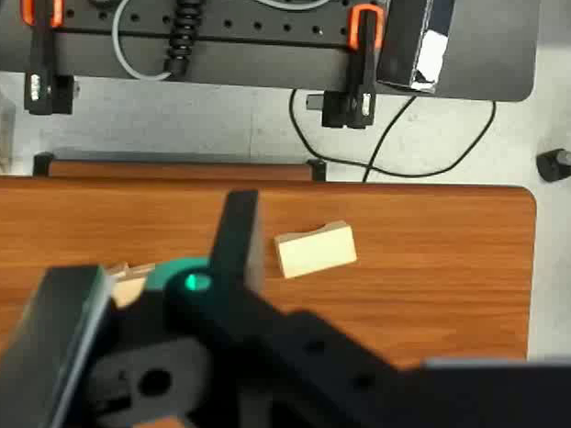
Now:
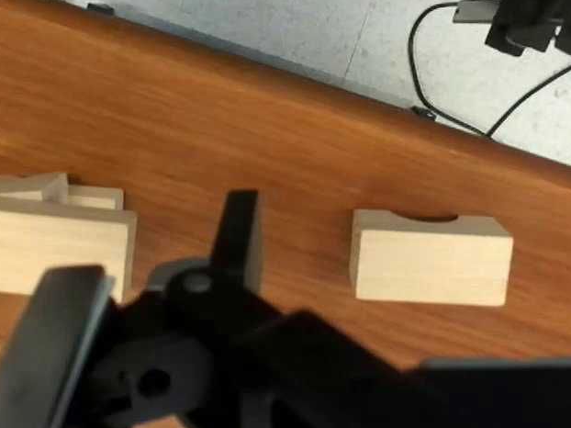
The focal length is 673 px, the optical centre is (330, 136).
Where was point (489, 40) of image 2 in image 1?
[323, 123]
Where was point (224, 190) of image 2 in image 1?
[205, 246]
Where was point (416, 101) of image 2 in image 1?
[308, 155]
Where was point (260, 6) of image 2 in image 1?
[168, 119]
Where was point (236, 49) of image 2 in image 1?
[159, 156]
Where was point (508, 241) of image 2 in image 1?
[344, 226]
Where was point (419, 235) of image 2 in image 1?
[305, 236]
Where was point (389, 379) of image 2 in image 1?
on the gripper
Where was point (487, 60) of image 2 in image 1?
hidden
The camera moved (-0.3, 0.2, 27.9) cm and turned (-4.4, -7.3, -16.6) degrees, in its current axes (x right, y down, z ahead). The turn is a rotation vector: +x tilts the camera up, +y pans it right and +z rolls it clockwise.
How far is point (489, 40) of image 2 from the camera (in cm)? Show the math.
In image 1: (323, 123)
Lens distortion: small
With the camera's turn undone = (323, 123) rotated by (4.4, 7.3, 16.6) degrees = (420, 82)
Parallax in x = 420 - 489 = -69 px
Pixels from centre = 420 - 330 = 90 px
Depth = (focal length * move right - pixels from centre * move ahead) / parallax = (673 * (-0.3) - 90 * 27.9) / (-69) = (-201.9 - 2511) / (-69) = -2712.9 / (-69) = 39.3 cm
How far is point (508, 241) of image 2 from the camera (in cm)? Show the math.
In image 1: (344, 226)
Lens distortion: small
With the camera's turn undone = (344, 226) rotated by (4.4, 7.3, 16.6) degrees = (410, 188)
Parallax in x = 410 - 508 = -98 px
Pixels from centre = 410 - 330 = 80 px
Depth = (focal length * move right - pixels from centre * move ahead) / parallax = (673 * (-0.3) - 80 * 27.9) / (-98) = (-201.9 - 2232) / (-98) = -2433.9 / (-98) = 24.8 cm
